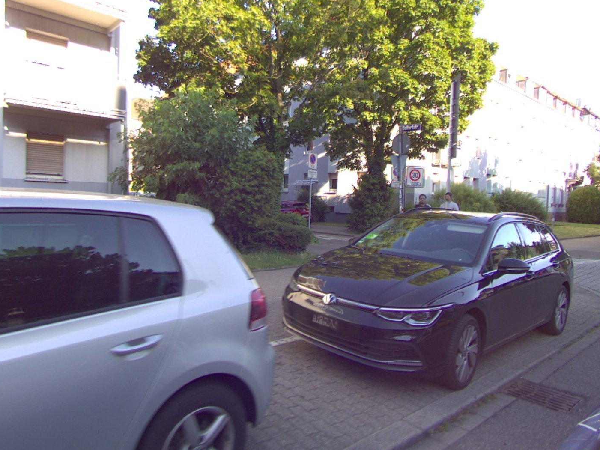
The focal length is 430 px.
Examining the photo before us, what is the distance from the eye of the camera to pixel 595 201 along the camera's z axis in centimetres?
4332

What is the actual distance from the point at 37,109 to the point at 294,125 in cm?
815

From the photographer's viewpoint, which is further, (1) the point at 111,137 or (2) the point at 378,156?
(2) the point at 378,156

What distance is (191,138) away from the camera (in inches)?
409

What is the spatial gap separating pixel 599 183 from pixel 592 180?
2.04 ft

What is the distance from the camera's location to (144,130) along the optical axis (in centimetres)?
995

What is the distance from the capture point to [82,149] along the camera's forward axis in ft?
40.2

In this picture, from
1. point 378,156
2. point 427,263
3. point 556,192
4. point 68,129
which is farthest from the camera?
point 556,192

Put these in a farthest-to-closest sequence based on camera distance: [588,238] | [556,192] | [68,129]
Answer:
[556,192]
[588,238]
[68,129]

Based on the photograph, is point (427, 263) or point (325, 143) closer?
point (427, 263)

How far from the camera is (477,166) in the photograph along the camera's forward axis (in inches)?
1234

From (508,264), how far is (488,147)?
101ft

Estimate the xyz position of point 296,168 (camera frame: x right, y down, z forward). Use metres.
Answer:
(-0.29, -4.19, 32.64)

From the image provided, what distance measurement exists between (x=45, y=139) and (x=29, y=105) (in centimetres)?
121

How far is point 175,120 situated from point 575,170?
50.5m

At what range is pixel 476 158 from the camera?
102ft

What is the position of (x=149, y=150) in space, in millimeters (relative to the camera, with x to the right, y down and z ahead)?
(-3664, -1734, 9977)

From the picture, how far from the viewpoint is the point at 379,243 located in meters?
5.49

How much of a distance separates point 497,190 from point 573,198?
1521 centimetres

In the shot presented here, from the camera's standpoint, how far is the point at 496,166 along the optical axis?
1360 inches

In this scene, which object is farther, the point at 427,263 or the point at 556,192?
the point at 556,192

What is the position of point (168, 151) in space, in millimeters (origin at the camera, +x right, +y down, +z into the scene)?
(-3139, -1690, 9873)

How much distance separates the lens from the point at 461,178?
98.6ft
